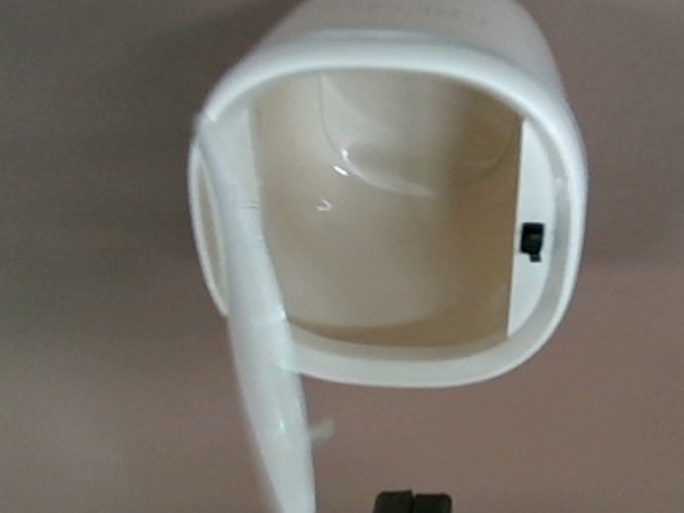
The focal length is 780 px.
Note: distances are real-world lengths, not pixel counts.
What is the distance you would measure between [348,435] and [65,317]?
18.6 centimetres

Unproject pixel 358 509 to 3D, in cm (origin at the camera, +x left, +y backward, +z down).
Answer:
(-1.3, -54.7, 17.8)

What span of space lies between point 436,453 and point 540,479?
7.3 cm

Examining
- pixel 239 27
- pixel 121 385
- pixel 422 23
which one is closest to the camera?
pixel 422 23

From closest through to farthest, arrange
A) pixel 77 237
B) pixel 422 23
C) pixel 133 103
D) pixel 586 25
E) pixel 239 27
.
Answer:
pixel 422 23
pixel 586 25
pixel 239 27
pixel 133 103
pixel 77 237

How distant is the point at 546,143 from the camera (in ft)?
0.754

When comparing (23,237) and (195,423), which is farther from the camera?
(195,423)

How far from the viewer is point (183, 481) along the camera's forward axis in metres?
0.558

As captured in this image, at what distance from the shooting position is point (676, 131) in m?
0.356

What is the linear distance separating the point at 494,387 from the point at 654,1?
0.244 meters

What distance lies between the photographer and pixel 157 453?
54.6 cm

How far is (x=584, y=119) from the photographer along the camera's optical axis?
36.2 centimetres

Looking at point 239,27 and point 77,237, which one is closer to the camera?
point 239,27

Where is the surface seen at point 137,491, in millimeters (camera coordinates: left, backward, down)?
(140, -571, 165)

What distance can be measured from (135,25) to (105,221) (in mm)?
116

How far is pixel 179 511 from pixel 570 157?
446 millimetres

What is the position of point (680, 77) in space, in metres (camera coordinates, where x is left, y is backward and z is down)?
(-0.158, -0.341, -0.084)

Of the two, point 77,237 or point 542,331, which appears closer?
point 542,331

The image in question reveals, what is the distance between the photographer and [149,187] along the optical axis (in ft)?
1.407

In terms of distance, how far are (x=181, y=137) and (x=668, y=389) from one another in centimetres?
31.2

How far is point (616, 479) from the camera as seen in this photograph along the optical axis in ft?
1.613

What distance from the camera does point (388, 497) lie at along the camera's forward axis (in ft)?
0.485

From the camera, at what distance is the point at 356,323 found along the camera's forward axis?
0.967 feet
